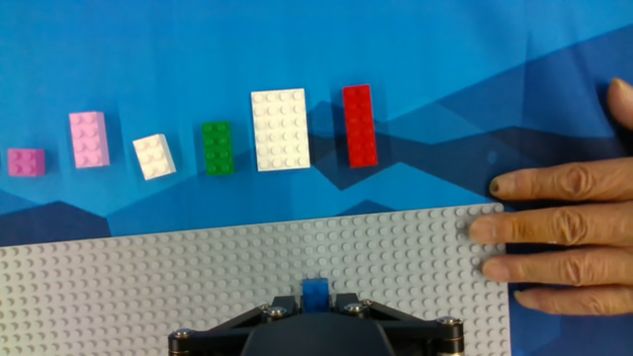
camera depth of the spot at <298, 86> ... 0.269 metres
depth to the spot at <36, 270> ... 0.283 metres
sensor-to-spot at <418, 24> distance ... 0.263 metres
camera-to-spot at <201, 63> distance ... 0.268 metres
Distance (the spot at <36, 270>, the spot at <37, 179>) ... 0.058 metres
the spot at <34, 238> ↔ the spot at <418, 24> distance ... 0.272 metres
real distance the spot at <298, 86> to the spot at <201, 63> ... 0.059 metres
